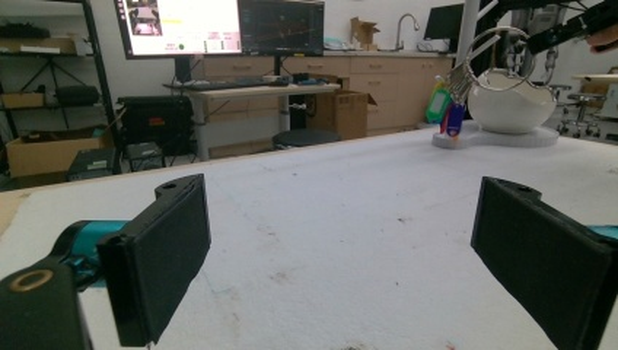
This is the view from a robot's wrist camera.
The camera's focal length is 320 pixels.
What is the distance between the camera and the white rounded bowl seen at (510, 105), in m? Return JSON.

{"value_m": 0.526}

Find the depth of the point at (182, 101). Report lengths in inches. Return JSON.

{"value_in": 75.0}

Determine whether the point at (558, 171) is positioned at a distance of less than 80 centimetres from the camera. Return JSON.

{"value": true}

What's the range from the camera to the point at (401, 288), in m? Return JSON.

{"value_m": 0.206}

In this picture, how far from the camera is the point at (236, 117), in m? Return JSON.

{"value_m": 1.912}

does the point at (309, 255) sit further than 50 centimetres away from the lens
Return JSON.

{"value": false}

